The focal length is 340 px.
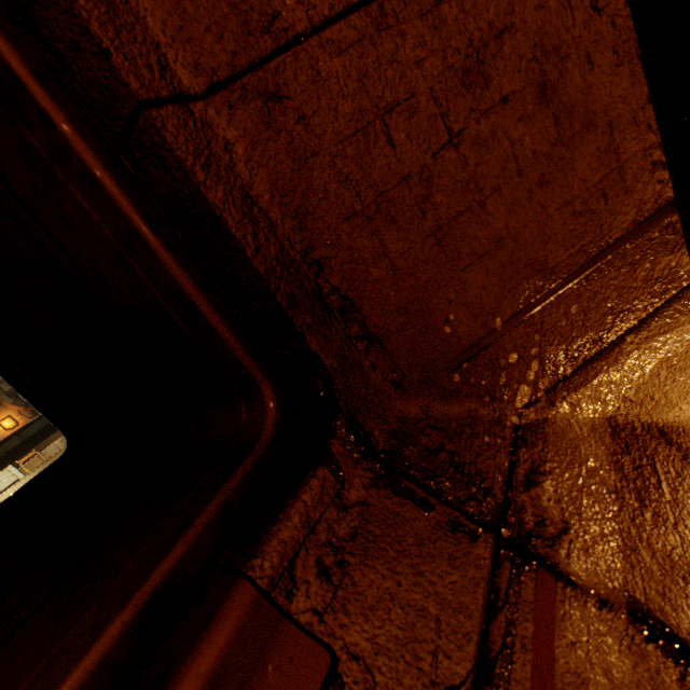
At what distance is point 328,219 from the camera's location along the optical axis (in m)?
0.62

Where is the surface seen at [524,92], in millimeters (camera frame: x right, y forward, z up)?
(343, 660, 484)

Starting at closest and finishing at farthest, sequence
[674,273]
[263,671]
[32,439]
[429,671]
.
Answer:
1. [263,671]
2. [429,671]
3. [674,273]
4. [32,439]

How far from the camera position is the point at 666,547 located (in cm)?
68

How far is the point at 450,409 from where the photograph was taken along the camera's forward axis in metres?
0.77

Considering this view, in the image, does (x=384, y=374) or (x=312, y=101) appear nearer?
(x=312, y=101)

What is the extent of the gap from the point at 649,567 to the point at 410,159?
875mm

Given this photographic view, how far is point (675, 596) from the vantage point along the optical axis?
2.01 feet

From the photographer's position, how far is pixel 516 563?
58 centimetres

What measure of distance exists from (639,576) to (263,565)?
674 mm

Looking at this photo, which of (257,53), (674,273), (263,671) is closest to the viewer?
(263,671)

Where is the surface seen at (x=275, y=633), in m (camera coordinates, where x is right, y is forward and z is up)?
(-0.09, 0.44, -0.36)

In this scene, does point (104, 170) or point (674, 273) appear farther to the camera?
point (674, 273)

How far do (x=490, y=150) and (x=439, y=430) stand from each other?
0.56 meters

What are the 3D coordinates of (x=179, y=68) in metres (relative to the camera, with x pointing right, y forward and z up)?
(-0.25, 0.52, 0.42)

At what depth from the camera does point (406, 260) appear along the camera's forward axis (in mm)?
674

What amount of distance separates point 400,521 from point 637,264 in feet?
2.65

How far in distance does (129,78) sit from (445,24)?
0.52 metres

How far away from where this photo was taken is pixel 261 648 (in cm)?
42

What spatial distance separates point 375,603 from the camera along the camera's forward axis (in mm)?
487

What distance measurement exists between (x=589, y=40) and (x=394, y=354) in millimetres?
716

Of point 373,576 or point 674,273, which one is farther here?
point 674,273

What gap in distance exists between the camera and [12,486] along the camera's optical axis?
2072cm
